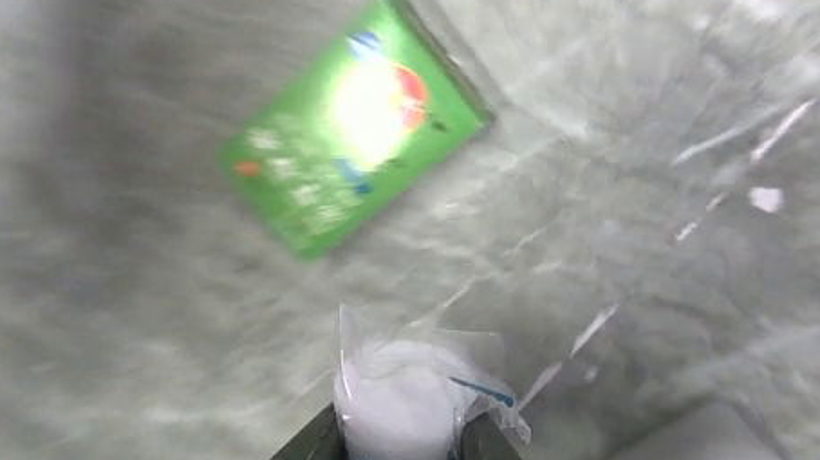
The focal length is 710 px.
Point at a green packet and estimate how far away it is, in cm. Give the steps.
Position in the image: (383, 105)
Edge pixels: (252, 205), (444, 51)
Span in the image = √((444 - 252)² + (205 - 51)²) = 246 px
True span ≈ 5.8 cm
Depth = focal length · true span / span in the image = 710 · 5.8 / 246 = 16.7 cm
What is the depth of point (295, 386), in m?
0.213
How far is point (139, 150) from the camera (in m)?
0.192
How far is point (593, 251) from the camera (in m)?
0.178
